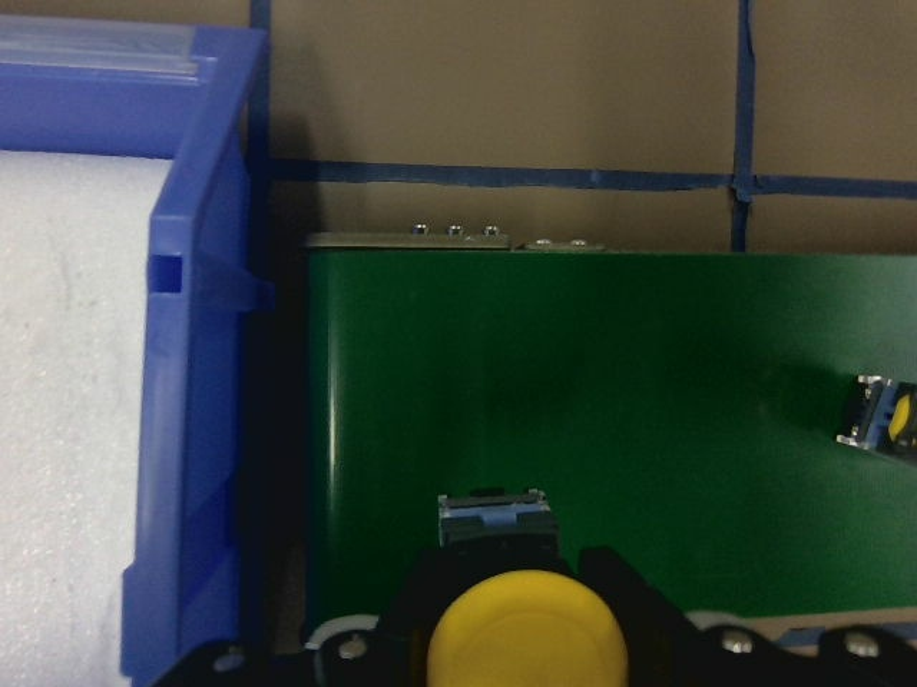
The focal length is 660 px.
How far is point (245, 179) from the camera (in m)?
0.31
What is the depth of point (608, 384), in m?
0.26
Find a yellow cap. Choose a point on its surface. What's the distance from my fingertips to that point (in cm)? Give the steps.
Where the fingertips would meet: pixel (513, 584), depth ≈ 16.0 cm
Yellow cap: pixel (526, 629), depth ≈ 11.9 cm
Forward = object depth - fingertip depth = 11.9 - 16.0 = -4.1 cm
Right of the fingertips ≈ -0.1 cm
Down from the fingertips ≈ -0.7 cm
Total distance = √(forward² + right² + down²) = √((-4.1)² + (-0.1)² + (-0.7)²) = 4.2 cm
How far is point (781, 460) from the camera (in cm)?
27.2
